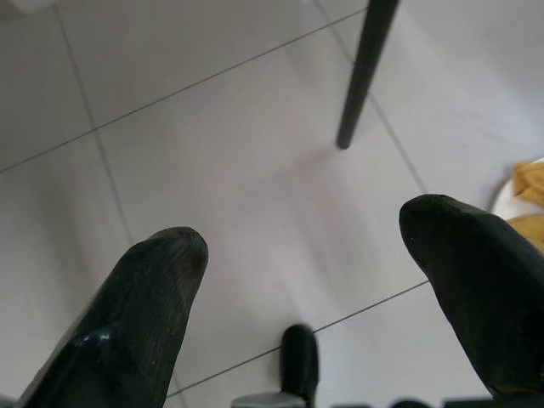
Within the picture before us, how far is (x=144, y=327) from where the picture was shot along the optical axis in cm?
6.5

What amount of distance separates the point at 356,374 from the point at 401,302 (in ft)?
0.482

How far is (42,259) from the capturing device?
2.515ft

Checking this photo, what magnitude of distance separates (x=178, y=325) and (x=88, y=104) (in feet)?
2.829

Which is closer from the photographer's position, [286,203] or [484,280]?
[484,280]

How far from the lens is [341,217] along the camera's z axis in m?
0.679

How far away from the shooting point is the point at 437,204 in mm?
91

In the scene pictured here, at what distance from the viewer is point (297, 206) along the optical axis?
0.684 meters

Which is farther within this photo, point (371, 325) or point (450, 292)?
point (371, 325)

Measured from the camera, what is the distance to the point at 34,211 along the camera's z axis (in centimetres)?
78.8

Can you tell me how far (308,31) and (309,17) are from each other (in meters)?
0.037

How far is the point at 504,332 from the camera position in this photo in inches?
2.52

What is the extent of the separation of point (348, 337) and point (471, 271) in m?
0.598

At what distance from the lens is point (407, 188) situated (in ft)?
2.287

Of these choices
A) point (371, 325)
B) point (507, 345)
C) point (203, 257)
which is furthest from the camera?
point (371, 325)

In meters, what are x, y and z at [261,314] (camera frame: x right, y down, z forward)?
(-0.019, 0.202, 0.629)

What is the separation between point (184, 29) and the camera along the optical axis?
844mm

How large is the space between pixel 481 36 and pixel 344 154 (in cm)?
47.9

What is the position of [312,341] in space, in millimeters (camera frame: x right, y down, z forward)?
(69, 241, 604)

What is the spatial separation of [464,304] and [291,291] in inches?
22.98

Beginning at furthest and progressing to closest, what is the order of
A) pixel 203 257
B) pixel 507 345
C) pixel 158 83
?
pixel 158 83, pixel 203 257, pixel 507 345

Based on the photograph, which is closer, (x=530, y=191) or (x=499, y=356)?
(x=499, y=356)

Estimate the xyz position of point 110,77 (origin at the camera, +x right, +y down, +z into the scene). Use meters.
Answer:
(-0.370, -0.279, 0.822)
